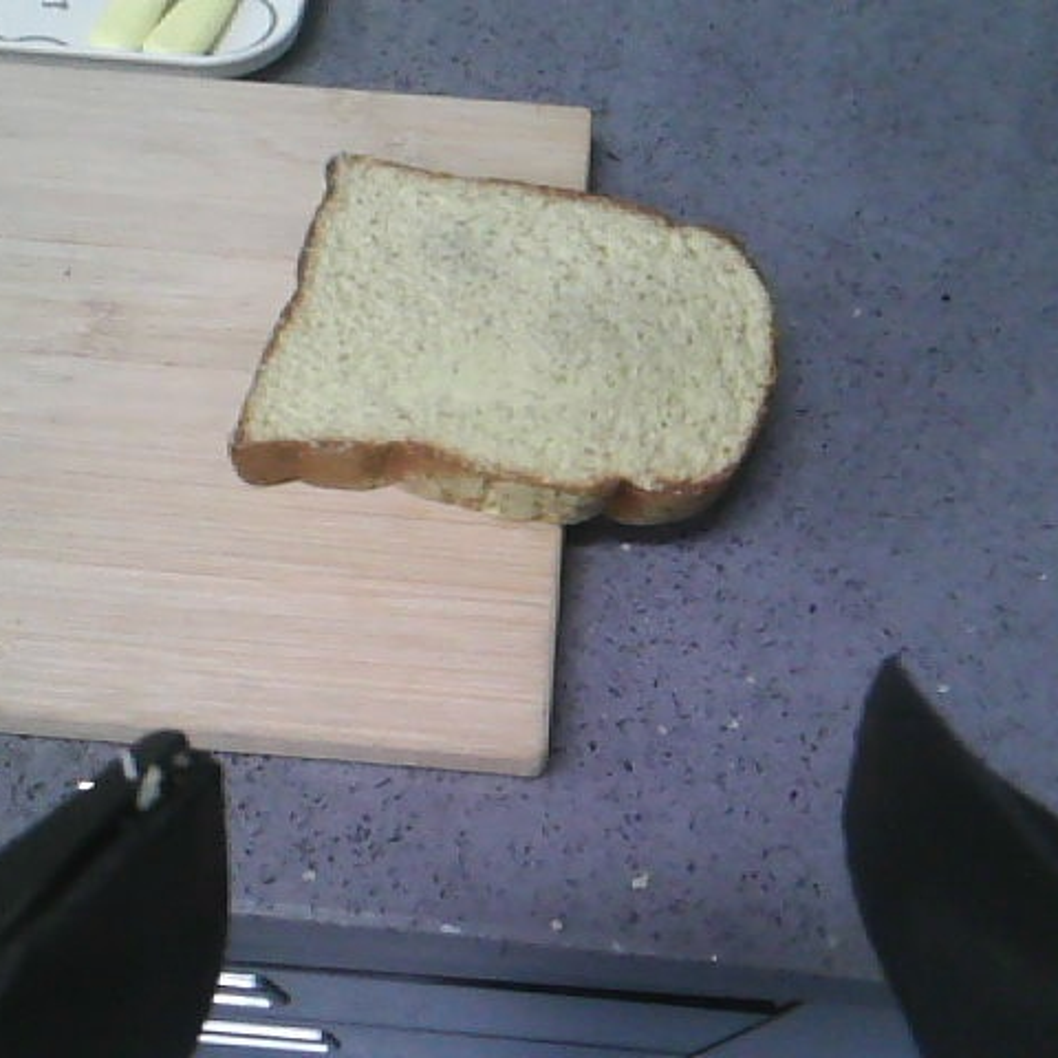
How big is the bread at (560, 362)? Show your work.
Actual size ≈ 13.8 cm
Opposite edges: (282, 315), (766, 397)
Apparent size = sqrt((766 - 282)^2 + (397 - 315)^2) = 491 px
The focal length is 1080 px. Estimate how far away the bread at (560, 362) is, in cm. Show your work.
Depth = focal length * actual size / apparent size = 1080 * 13.8 / 491 = 30.4 cm
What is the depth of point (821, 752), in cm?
28.0
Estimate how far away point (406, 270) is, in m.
0.32
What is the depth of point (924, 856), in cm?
9.6
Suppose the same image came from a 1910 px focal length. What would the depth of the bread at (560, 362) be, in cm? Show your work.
Depth = focal length * actual size / apparent size = 1910 * 13.8 / 491 = 53.7 cm
